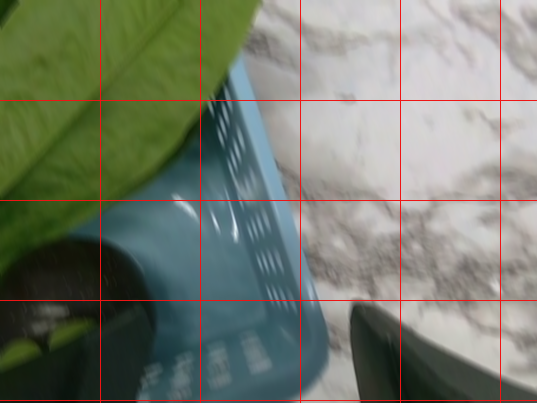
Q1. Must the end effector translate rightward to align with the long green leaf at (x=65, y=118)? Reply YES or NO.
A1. NO

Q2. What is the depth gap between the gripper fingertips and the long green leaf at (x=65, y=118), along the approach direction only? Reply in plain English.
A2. Around 2.0 inches to go.

